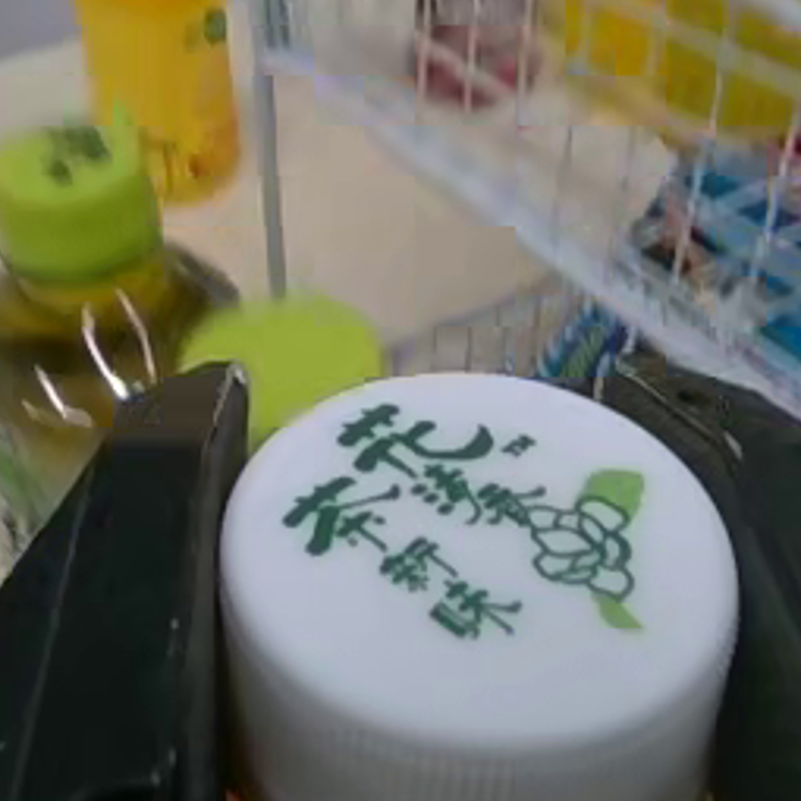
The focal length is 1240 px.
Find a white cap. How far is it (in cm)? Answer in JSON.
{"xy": [485, 598], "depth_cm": 7.0}
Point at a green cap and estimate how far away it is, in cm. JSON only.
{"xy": [67, 183], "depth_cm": 22.0}
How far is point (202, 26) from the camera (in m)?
0.477
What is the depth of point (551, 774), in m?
0.064
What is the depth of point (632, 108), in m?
0.214
